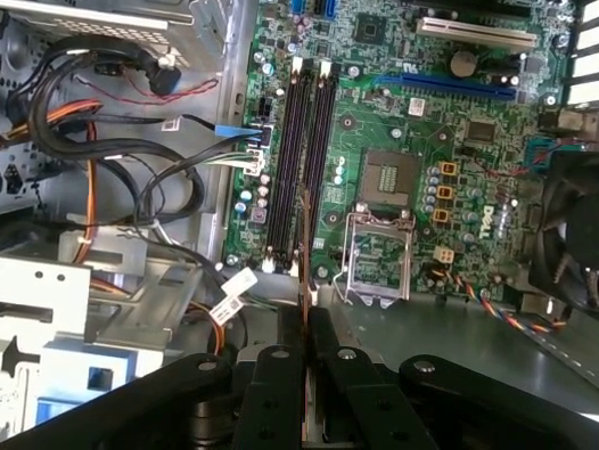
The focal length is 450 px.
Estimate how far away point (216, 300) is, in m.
0.336
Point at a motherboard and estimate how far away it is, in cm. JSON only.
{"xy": [401, 84], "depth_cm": 34.2}
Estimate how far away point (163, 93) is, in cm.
30.8
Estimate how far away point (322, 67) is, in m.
0.325
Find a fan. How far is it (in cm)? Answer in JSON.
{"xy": [583, 264], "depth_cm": 26.0}
